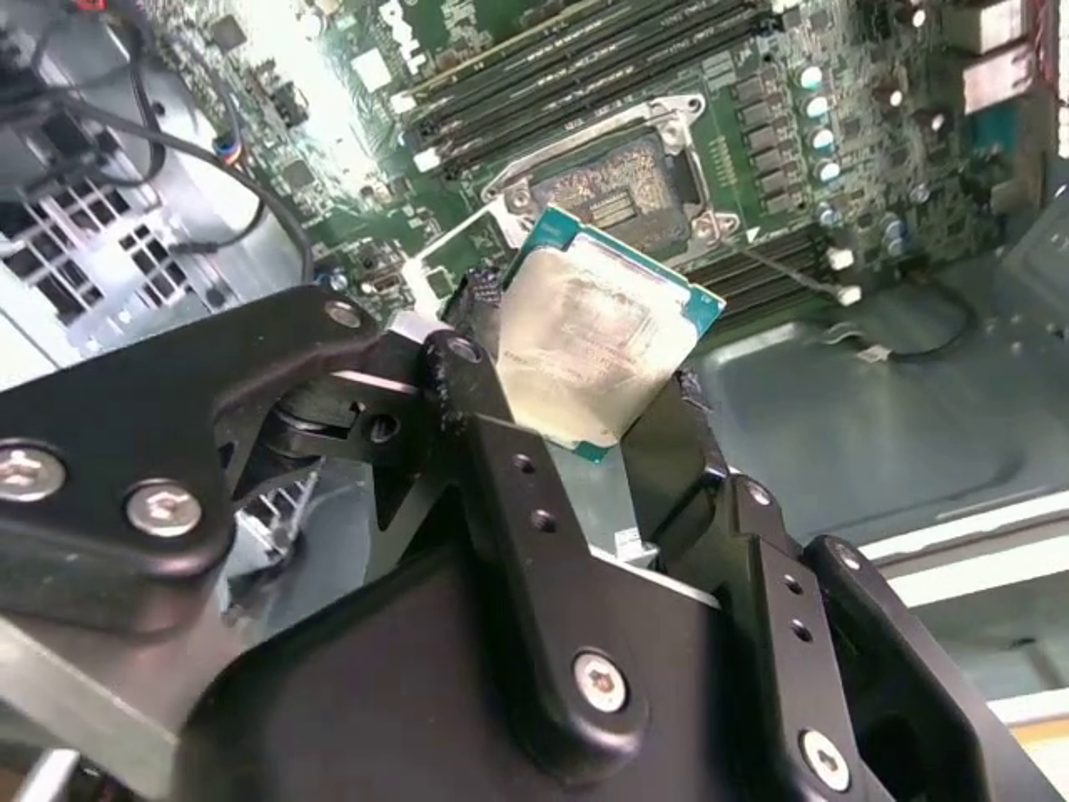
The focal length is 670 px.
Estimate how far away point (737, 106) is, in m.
0.273
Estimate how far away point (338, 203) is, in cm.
30.1
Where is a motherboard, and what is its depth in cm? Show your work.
Location: (780, 149)
Edge pixels: (248, 163), (1039, 163)
Apparent span = 1039 − 248 = 791 px
Physical span ≈ 32.9 cm
Distance = focal length × physical span ÷ apparent span = 670 × 32.9 ÷ 791 = 27.9 cm
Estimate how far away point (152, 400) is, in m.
0.071
